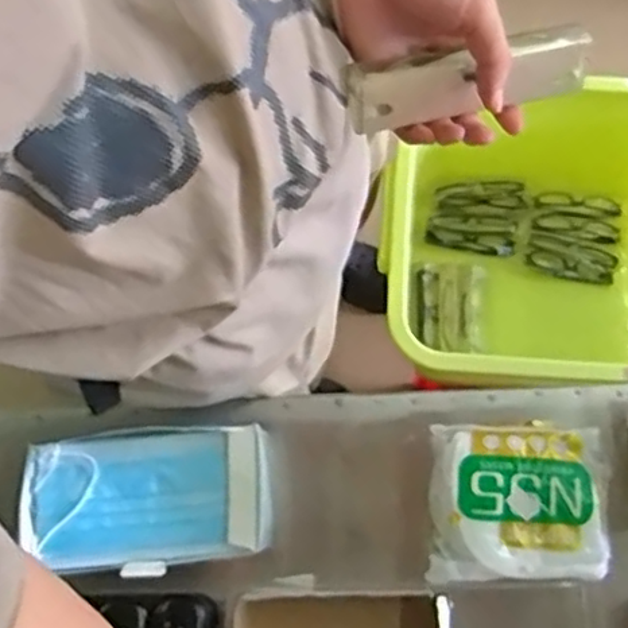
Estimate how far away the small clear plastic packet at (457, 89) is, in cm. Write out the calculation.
Edges: (348, 102), (586, 57)
Real size ≈ 14.6 cm
Size in pixels = √((586 − 348)² + (102 − 57)²) = 242 px
Focal length ≈ 770 px
Depth = focal length × real size / size in pixels = 770 × 14.6 / 242 = 46.5 cm
